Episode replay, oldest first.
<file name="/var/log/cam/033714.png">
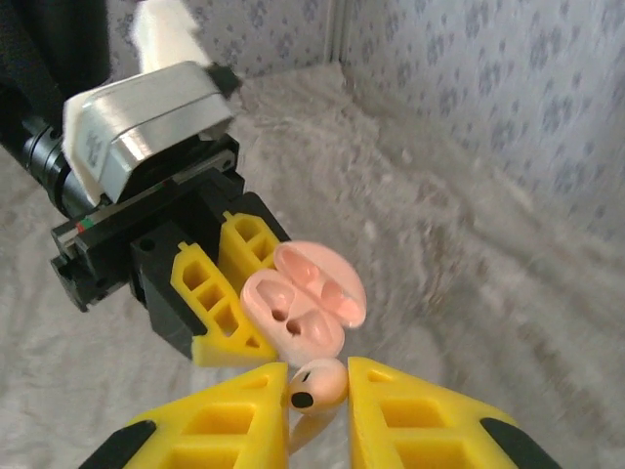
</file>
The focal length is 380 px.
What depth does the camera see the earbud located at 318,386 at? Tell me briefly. 8.7 cm.
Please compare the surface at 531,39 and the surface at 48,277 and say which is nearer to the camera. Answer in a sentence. That would be the surface at 48,277.
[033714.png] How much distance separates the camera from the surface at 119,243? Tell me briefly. About 15.8 cm from the camera.
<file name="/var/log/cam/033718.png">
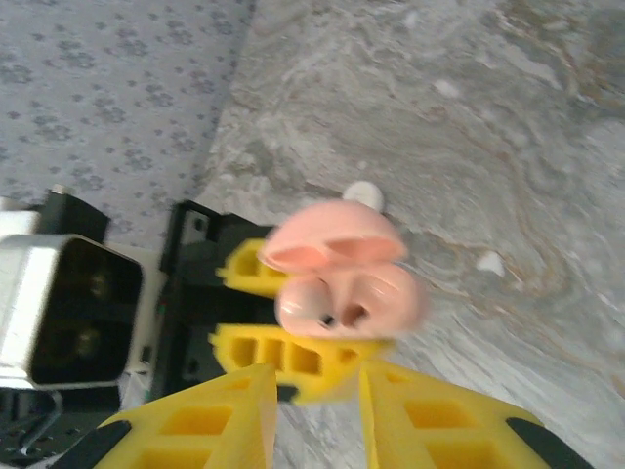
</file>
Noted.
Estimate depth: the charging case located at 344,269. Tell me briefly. Estimated at 12.0 cm.
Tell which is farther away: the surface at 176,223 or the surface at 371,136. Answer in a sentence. I think the surface at 371,136.
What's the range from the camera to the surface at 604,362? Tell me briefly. Somewhere near 24.5 cm.
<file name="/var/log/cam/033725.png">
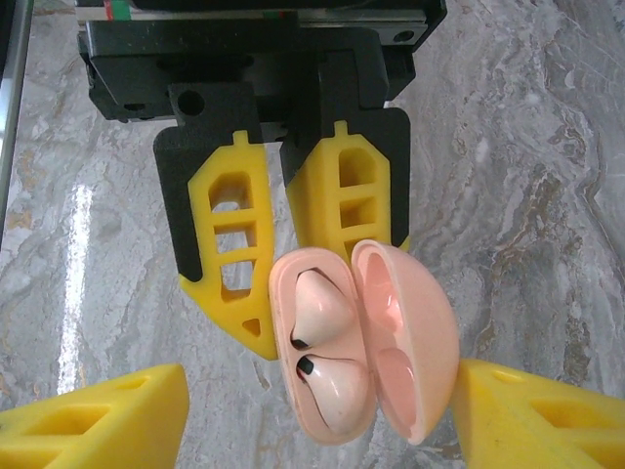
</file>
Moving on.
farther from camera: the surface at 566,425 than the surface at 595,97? no
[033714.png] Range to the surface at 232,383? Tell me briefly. 7.9 cm from the camera.
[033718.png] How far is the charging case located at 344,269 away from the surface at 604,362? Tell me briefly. roughly 23.0 cm
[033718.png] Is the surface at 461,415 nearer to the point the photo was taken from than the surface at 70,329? yes
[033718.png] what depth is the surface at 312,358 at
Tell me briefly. Close to 13.6 cm.
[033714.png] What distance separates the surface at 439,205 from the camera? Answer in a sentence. I'd say 51.3 cm.
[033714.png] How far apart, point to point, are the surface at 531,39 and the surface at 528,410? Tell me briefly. 46.3 cm
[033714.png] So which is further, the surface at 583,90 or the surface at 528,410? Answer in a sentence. That would be the surface at 583,90.
